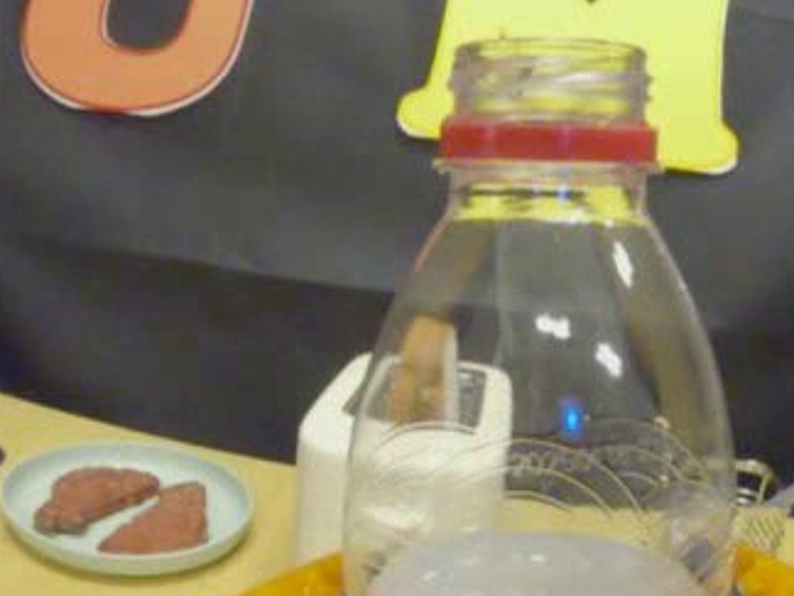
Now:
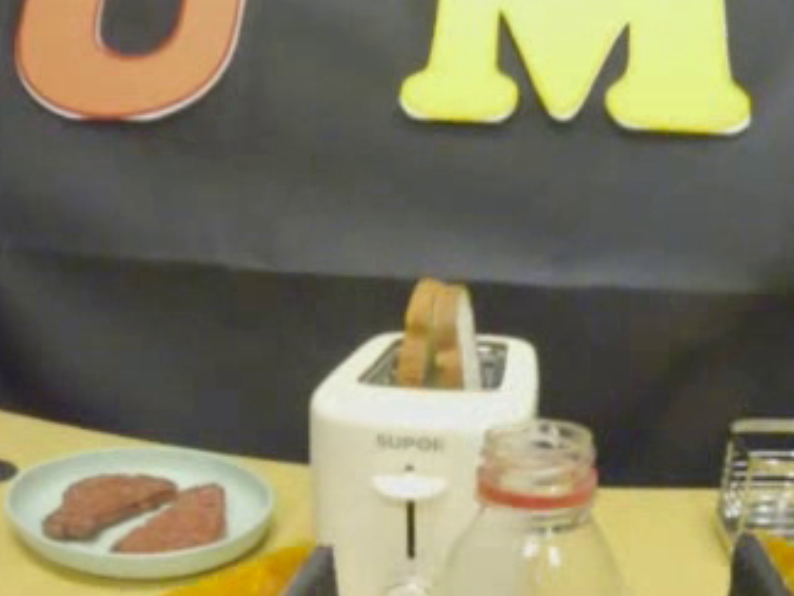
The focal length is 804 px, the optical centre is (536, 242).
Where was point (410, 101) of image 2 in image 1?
[406, 118]
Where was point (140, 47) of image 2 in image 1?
[146, 42]
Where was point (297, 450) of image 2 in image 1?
[282, 453]
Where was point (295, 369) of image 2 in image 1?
[280, 372]
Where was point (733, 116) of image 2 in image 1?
[720, 156]
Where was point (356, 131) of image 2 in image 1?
[352, 142]
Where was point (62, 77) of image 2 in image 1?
[66, 65]
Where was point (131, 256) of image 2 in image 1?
[123, 251]
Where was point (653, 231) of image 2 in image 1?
hidden
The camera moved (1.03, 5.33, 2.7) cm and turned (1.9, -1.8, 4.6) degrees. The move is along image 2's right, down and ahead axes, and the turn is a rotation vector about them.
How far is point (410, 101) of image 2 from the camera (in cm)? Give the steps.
Match in image 1: (406, 118)
Lens distortion: too large to triangulate
Depth by eye ~ 75.9 cm
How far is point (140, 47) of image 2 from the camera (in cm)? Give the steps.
Match in image 1: (146, 42)
Lens distortion: too large to triangulate
Depth by eye ~ 75.5 cm
